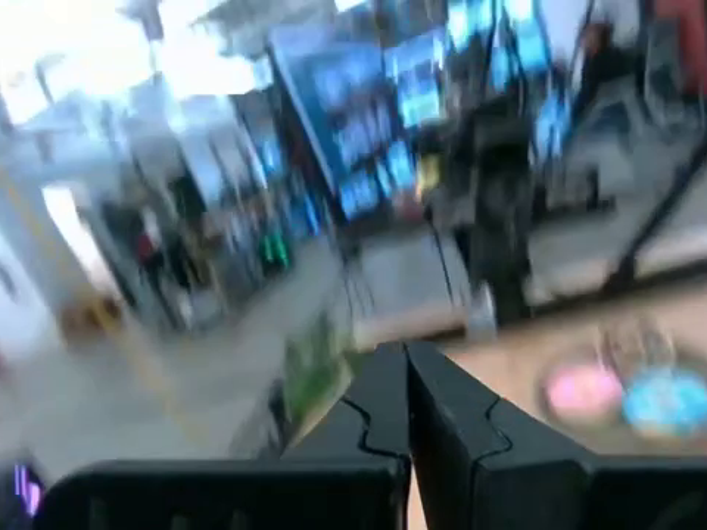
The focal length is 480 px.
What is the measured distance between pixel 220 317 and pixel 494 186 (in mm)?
4021

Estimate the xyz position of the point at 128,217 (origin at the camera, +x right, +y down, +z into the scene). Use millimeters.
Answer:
(-1928, -411, 4083)

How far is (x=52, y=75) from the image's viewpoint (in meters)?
3.841

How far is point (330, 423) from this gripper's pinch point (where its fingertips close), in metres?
0.044

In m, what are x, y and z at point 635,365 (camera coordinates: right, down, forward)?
(0.326, 0.116, 0.545)

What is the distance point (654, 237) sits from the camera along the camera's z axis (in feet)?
2.335

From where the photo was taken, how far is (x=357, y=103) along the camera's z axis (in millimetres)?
1291

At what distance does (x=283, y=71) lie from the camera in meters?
1.254

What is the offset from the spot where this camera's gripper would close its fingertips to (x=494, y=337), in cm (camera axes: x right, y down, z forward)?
(22.2, 10.0, 67.6)

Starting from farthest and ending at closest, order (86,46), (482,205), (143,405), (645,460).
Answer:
(86,46) > (143,405) > (482,205) > (645,460)

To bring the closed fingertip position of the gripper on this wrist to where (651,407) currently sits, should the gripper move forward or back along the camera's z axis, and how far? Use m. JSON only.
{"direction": "forward", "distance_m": 0.368}

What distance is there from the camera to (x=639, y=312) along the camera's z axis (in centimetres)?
68.8

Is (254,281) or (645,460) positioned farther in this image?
(254,281)

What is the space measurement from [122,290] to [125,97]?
1.635 metres

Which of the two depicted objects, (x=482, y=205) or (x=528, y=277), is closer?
(x=482, y=205)

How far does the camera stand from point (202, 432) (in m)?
2.642

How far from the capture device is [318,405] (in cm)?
76.6

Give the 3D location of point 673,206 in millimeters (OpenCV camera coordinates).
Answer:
(470, -86, 694)

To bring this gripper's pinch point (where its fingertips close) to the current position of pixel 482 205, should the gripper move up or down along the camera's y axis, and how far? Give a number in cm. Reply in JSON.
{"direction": "up", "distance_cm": 8.4}

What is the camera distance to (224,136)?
13.024 feet

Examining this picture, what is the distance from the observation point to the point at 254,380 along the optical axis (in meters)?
3.016

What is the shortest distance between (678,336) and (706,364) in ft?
0.326

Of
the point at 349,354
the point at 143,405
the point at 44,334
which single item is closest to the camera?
the point at 349,354

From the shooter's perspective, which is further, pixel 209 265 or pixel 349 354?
pixel 209 265

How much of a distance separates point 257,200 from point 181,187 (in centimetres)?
64.3

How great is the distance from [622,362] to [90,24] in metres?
4.489

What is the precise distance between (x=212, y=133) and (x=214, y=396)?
2.170 metres
